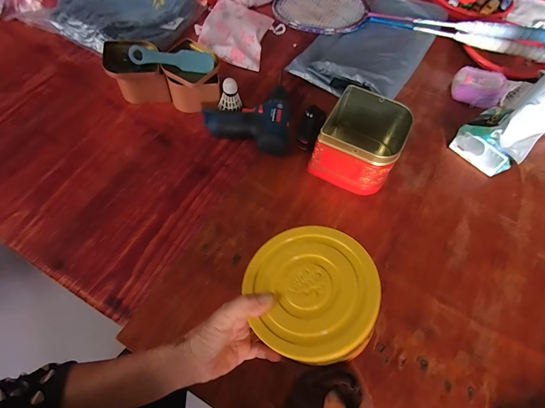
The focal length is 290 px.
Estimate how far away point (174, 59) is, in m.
0.54
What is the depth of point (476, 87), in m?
0.66
